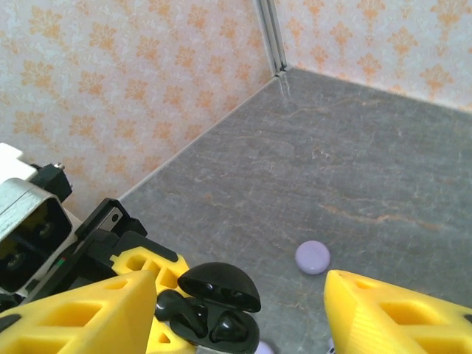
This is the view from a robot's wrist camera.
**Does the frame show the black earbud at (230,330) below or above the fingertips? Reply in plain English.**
The black earbud at (230,330) appears below the fingertips in the frame.

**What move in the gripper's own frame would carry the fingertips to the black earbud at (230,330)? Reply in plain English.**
About 0.5 cm left, 6.0 cm down and 2.6 cm forward.

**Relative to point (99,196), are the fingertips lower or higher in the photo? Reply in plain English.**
In the photo, the fingertips appear lower than point (99,196).

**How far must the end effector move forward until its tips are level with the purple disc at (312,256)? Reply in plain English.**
The purple disc at (312,256) is 25.2 cm ahead.

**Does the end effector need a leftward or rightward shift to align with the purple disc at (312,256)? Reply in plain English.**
Right, I think.

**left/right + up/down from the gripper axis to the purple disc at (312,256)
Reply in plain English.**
In the gripper's own frame, pointing the fingers straight at the purple disc at (312,256) calls for a shift of 10.5 cm right and 21.4 cm down.

